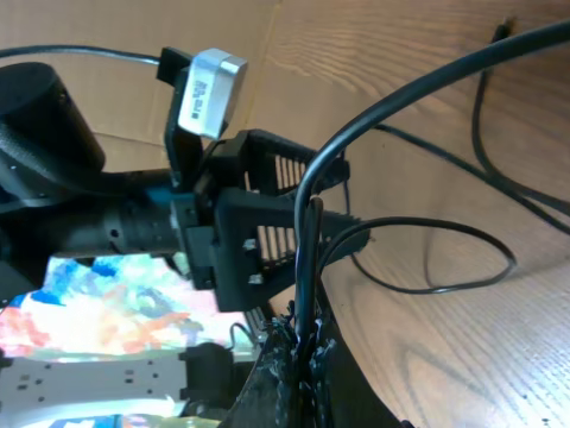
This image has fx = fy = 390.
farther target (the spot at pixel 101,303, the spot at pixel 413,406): spot at pixel 101,303
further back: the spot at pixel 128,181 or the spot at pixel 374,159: spot at pixel 374,159
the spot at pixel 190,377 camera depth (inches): 19
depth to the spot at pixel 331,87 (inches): 23
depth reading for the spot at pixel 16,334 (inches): 41
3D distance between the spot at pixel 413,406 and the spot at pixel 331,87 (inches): 17
